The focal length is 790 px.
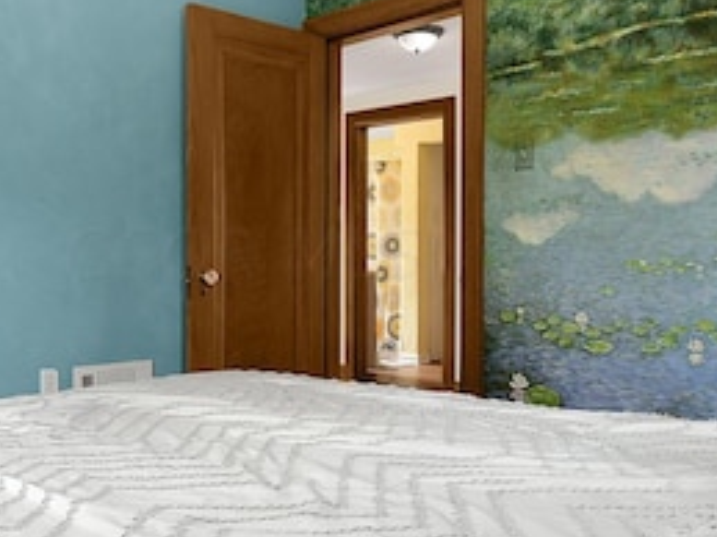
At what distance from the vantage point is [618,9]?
10.5ft

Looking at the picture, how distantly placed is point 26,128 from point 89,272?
2.12 feet

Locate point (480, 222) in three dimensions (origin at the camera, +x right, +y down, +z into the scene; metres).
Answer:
(0.50, -0.20, 3.56)

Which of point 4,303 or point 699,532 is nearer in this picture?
point 699,532

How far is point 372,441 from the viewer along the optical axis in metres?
1.47

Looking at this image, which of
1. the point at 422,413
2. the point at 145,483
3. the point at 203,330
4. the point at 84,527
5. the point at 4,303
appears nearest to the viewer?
the point at 84,527

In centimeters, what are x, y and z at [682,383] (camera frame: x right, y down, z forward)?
(113, 41, 304)

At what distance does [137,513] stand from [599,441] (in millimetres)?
947

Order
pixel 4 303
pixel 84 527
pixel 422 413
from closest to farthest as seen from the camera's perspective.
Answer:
1. pixel 84 527
2. pixel 422 413
3. pixel 4 303

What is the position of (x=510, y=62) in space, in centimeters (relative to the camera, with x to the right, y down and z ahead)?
(62, -88, 347)

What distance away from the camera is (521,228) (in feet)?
11.3

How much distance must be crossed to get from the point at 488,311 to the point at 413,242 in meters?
5.01

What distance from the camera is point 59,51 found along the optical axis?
10.1ft

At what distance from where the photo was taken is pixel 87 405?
1720mm

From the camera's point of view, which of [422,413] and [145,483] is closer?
[145,483]

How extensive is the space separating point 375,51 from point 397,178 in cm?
284

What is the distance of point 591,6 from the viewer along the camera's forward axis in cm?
325

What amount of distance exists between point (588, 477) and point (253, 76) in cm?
301

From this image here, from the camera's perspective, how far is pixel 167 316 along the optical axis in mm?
3475

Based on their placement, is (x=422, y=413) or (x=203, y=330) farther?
(x=203, y=330)

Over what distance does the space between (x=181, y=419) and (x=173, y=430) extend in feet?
0.35

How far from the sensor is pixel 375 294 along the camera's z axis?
315 inches

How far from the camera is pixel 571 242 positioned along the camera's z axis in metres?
3.30
